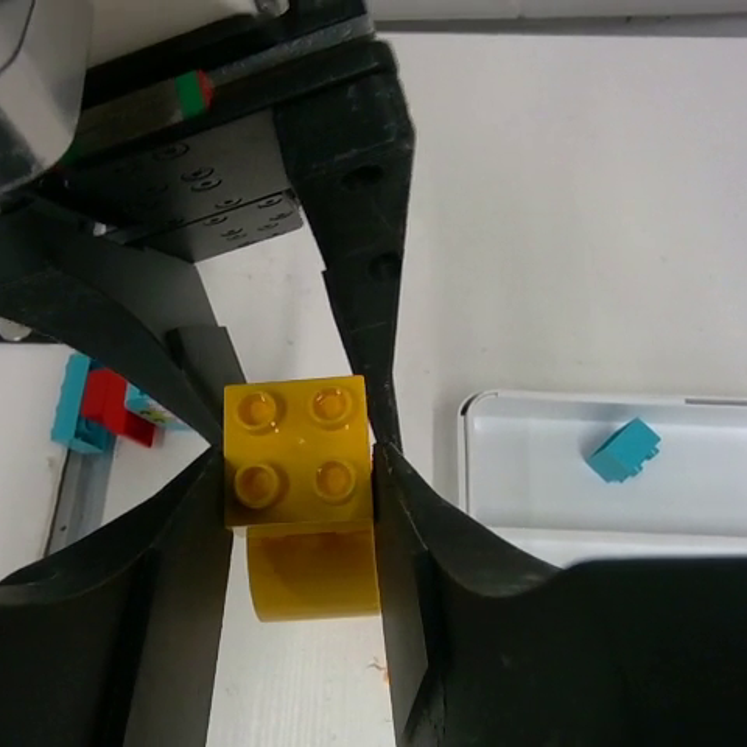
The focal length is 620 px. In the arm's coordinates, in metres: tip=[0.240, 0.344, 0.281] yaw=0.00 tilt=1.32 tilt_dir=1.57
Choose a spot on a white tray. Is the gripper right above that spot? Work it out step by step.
White tray: pixel (730, 486)
Spot straight below the gripper: (305, 457)
Error right in the image ≈ 0.264 m
Error up in the image ≈ 0.059 m, after correcting for the viewing angle (in raw pixels, the point is below the landing spot)
Image right, in the arm's axes = (cos(yaw), sin(yaw)) = (cos(0.00), sin(0.00)) = (1.000, 0.000)
Image up, in the arm's axes = (-sin(yaw), cos(yaw)) = (0.000, 1.000)
Move = error right × image right + error up × image up = 0.264 × (1.000, 0.000) + 0.059 × (0.000, 1.000) = (0.264, 0.059) m
Target = tip + move = (0.240, 0.344) + (0.264, 0.059) = (0.504, 0.403) m
Distance to move = √(0.264² + 0.059²) = 0.271 m
Lined up (within 0.02 m)? 0.271 ≥ 0.02, so no
